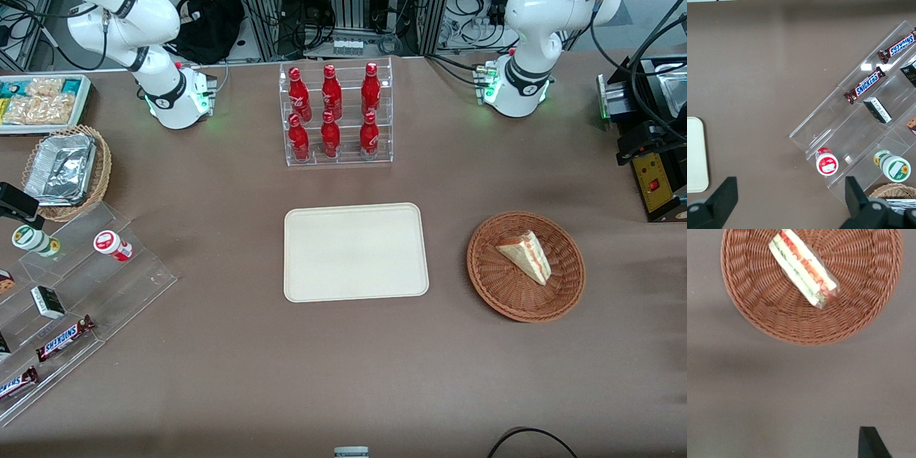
[INFO] the sandwich seen at (805, 268) z distance from camera: 50cm
[INFO] the point at (859, 347) camera range: 65cm
[INFO] d_depth(the point at (768, 452), the point at (725, 280)): 18cm
[INFO] measured depth of the point at (775, 351): 65cm
[INFO] the point at (874, 324) observed depth: 63cm
[INFO] distance the point at (725, 280) to the point at (859, 347): 28cm
[INFO] estimated depth of the point at (800, 353): 65cm
[INFO] viewer distance to the point at (747, 448): 72cm
